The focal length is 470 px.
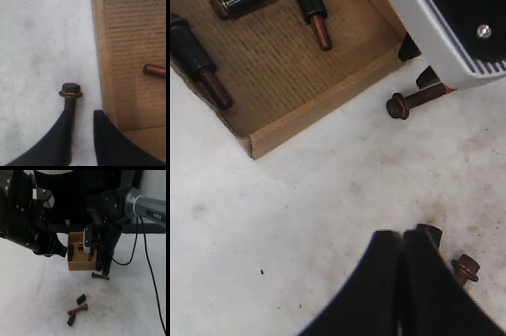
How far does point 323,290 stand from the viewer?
11.85 inches

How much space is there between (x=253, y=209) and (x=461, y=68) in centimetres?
19.1

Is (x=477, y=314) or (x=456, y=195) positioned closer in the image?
(x=477, y=314)

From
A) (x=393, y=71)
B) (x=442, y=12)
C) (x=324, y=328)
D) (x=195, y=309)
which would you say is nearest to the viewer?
(x=324, y=328)

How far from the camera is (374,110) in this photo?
342 mm

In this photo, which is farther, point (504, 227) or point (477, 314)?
point (504, 227)

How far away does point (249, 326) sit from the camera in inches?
11.46

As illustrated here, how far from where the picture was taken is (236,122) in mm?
326

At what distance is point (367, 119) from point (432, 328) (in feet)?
0.891

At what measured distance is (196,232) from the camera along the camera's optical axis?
11.95 inches

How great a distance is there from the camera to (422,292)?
0.086 meters

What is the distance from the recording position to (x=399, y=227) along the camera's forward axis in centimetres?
31.8

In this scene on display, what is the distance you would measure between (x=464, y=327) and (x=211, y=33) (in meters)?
0.317

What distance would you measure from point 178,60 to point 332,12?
0.119 m

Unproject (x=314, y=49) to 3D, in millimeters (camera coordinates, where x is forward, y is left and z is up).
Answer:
(350, 18, 89)

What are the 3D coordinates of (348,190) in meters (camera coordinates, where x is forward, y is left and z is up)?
(0.322, -0.007, -0.015)

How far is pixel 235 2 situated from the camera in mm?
335

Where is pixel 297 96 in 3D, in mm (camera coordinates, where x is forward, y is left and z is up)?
(337, 29, 52)

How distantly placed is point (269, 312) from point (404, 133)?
14.8cm

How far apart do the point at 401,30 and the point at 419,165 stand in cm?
10.9

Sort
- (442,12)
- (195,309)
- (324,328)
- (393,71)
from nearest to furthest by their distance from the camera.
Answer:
(324,328) < (442,12) < (195,309) < (393,71)

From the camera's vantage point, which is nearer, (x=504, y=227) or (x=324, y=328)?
(x=324, y=328)

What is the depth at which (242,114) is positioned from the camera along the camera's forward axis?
0.328m
